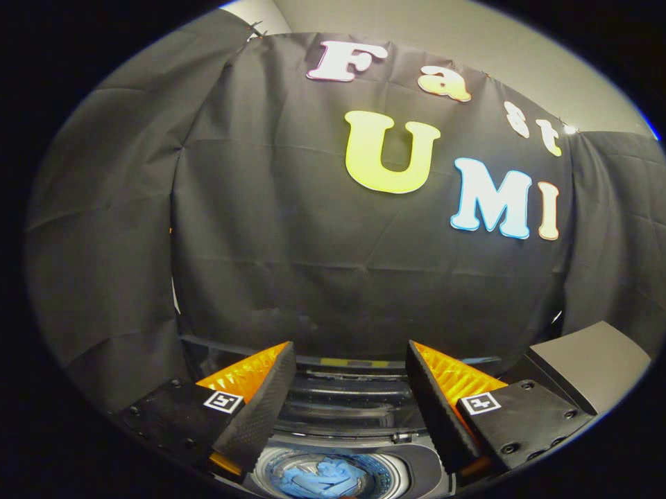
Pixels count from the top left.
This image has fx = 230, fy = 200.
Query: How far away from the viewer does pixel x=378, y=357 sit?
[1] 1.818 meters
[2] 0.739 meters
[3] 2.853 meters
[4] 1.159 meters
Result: [2]
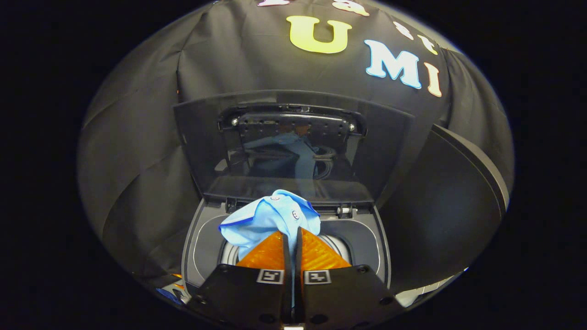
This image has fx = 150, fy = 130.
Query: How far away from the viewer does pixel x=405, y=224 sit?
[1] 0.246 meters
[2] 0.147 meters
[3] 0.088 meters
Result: [1]
